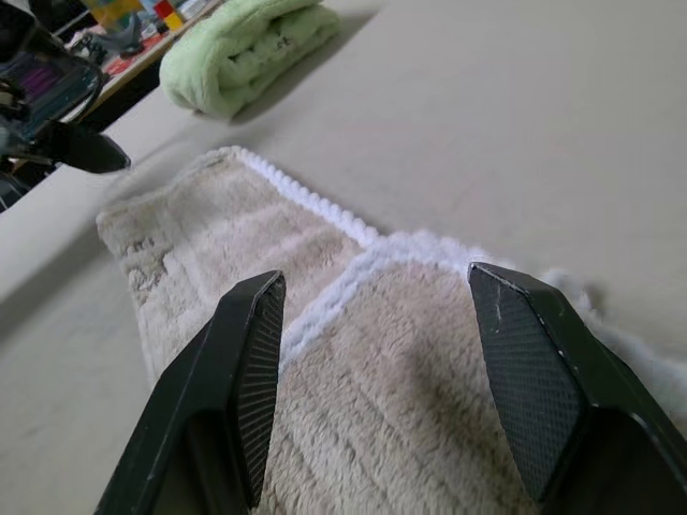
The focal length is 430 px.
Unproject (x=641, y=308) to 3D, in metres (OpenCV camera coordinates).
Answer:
(0.080, 0.014, 0.110)

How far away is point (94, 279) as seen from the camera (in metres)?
0.280

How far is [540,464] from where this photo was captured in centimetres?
6.7

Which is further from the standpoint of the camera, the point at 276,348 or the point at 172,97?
the point at 172,97

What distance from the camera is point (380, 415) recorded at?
114mm

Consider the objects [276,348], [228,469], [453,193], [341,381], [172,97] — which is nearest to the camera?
[228,469]

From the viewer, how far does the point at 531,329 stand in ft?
0.234

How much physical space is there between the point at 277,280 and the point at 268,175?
163 millimetres

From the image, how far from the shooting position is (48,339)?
0.256 metres

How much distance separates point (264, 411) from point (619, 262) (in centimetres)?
11.0

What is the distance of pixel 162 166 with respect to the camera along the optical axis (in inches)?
14.38

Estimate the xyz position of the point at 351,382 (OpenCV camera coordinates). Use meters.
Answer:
(0.004, 0.037, 0.124)

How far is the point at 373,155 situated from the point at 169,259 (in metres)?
0.126

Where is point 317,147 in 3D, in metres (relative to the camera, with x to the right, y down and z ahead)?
(-0.012, -0.067, 0.262)

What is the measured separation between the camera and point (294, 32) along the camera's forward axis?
1.170ft

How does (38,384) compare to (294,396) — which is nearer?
(294,396)

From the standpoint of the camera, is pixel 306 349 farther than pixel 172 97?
No

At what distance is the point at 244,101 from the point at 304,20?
0.086m

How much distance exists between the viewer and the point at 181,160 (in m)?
0.355

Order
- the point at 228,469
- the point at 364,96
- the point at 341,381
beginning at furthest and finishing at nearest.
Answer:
1. the point at 364,96
2. the point at 341,381
3. the point at 228,469

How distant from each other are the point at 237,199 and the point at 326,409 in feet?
0.523

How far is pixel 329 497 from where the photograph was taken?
4.20 inches

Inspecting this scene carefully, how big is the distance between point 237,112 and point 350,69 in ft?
0.349
